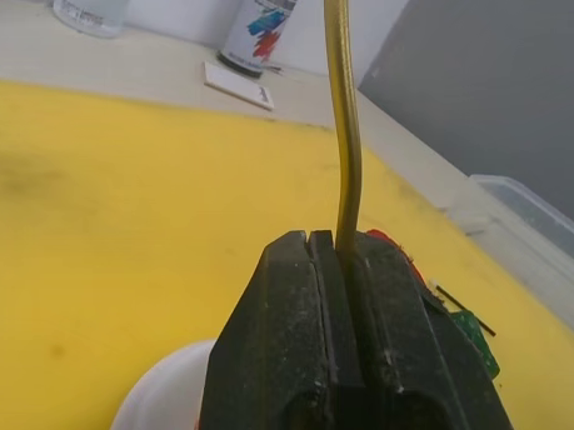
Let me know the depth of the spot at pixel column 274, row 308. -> ~0.066 m
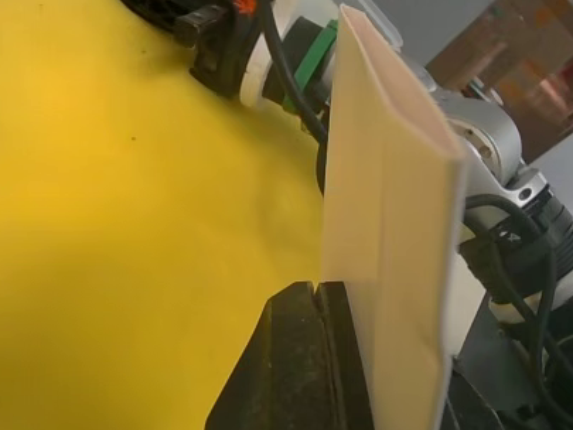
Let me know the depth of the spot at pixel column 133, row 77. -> ~0.281 m
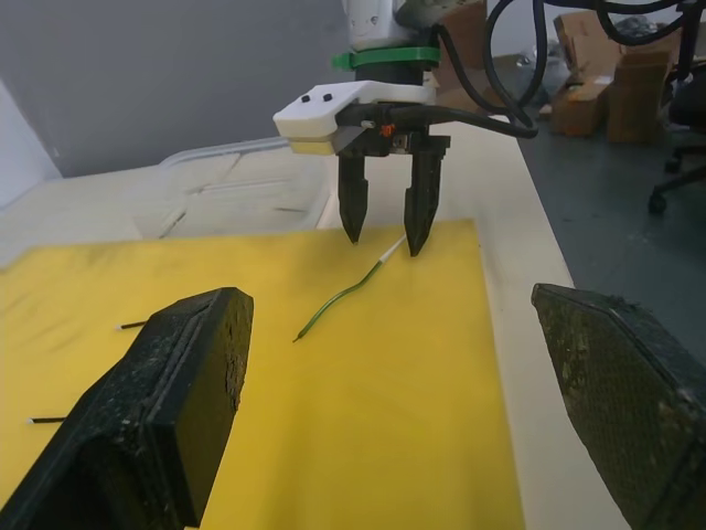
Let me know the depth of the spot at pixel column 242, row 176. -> ~0.548 m
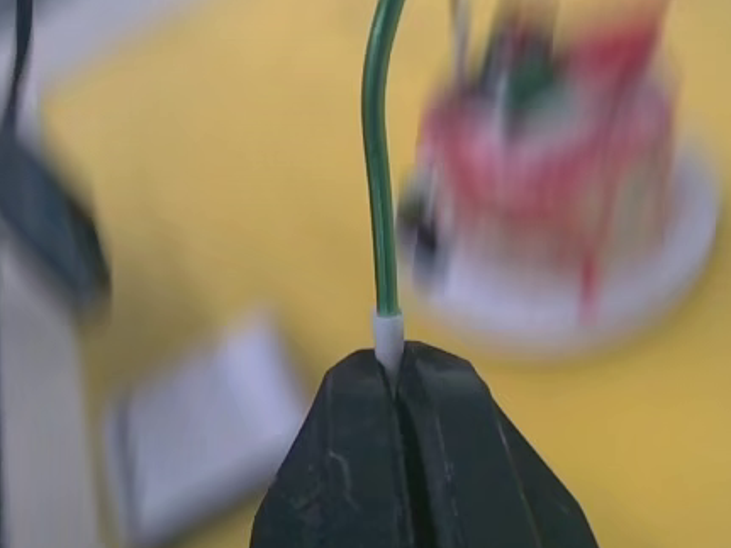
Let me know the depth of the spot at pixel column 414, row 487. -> ~0.071 m
